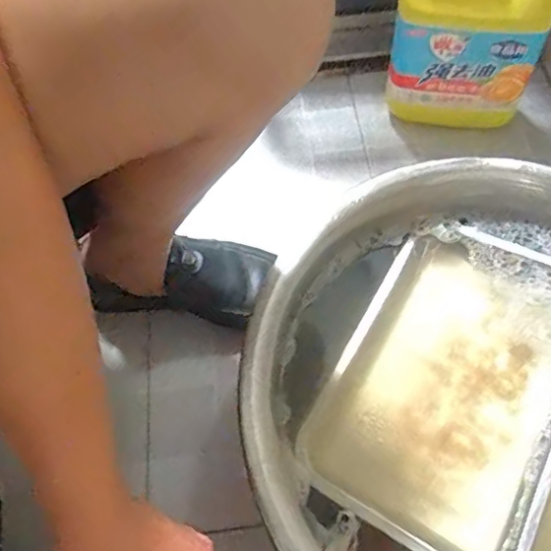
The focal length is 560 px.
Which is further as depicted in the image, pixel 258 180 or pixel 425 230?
pixel 258 180

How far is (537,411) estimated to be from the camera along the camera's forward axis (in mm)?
535

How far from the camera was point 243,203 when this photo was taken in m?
0.92

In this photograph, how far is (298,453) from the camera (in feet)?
1.79

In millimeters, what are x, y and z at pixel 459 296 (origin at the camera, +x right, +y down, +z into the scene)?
(196, 21, 590)

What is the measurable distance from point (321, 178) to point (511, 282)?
324 millimetres

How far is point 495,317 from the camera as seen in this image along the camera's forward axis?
0.58 metres

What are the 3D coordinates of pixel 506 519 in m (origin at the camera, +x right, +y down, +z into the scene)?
(0.201, 0.210, 0.501)

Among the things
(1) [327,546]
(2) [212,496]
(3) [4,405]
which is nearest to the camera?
(3) [4,405]

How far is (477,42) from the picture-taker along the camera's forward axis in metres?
0.64

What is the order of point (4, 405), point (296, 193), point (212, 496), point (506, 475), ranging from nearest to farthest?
1. point (4, 405)
2. point (506, 475)
3. point (212, 496)
4. point (296, 193)

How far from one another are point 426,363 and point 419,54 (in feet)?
1.28

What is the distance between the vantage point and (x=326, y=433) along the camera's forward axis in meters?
0.56

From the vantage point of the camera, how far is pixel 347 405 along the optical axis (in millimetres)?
566

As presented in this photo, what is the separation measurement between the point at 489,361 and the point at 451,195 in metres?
0.18

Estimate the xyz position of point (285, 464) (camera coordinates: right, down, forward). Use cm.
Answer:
(1.0, 16.6, 51.7)

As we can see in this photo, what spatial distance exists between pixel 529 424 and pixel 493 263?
16.2 centimetres

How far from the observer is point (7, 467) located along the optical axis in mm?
636

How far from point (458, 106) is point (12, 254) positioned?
65.4 cm

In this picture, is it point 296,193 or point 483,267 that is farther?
point 296,193

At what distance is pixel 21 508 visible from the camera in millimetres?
630

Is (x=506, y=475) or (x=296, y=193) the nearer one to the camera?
(x=506, y=475)

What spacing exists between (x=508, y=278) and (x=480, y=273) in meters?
0.03
